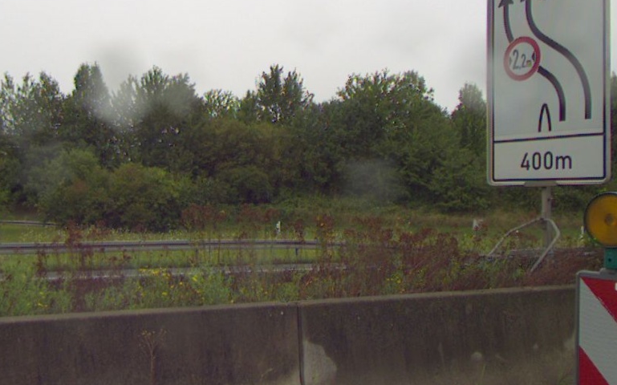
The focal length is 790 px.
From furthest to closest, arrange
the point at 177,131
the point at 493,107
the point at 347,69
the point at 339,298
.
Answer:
the point at 347,69 → the point at 177,131 → the point at 493,107 → the point at 339,298

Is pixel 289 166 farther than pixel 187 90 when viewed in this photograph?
No

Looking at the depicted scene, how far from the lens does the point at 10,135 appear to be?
6101 centimetres

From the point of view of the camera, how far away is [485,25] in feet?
27.9

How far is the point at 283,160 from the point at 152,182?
995 inches

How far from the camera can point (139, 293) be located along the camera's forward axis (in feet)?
15.6

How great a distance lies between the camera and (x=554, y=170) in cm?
793

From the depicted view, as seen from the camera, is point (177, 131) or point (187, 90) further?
point (187, 90)

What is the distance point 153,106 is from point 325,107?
13754 mm

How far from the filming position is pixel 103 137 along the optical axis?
63692 millimetres

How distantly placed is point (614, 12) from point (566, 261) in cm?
504

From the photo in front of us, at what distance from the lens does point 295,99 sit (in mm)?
69465

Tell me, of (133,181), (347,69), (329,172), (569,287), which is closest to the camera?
(569,287)

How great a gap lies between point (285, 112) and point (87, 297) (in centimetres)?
6429

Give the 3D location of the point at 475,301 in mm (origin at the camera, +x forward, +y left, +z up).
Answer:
(5851, -1122, -724)

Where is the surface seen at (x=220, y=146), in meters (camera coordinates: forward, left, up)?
(61.98, 6.92, 3.50)

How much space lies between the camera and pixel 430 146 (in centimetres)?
6352

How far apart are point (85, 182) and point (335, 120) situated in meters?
28.7

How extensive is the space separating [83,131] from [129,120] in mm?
4373

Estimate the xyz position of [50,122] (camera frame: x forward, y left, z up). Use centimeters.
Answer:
(6215, 2098, 555)

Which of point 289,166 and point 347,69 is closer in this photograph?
point 289,166

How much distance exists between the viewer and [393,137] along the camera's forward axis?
6565 centimetres

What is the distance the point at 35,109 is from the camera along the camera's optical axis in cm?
6223
